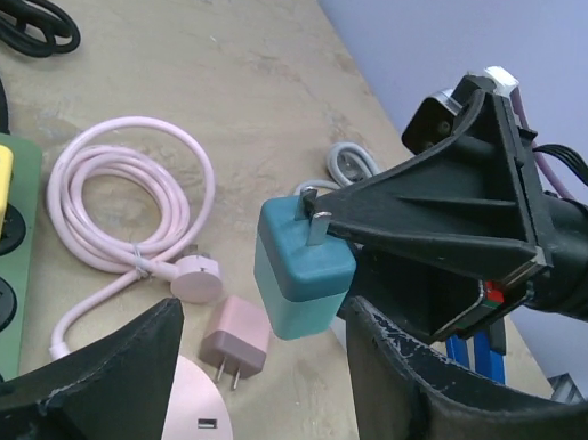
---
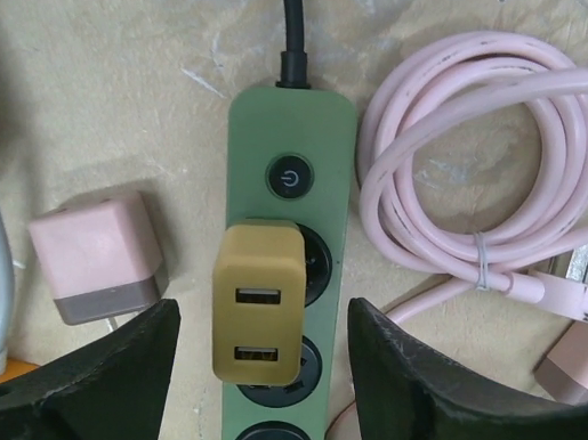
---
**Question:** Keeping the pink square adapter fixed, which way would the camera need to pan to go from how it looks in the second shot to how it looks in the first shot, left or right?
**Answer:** left

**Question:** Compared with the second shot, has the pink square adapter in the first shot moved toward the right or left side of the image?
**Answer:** right

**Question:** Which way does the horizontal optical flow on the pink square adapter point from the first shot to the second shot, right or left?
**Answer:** left

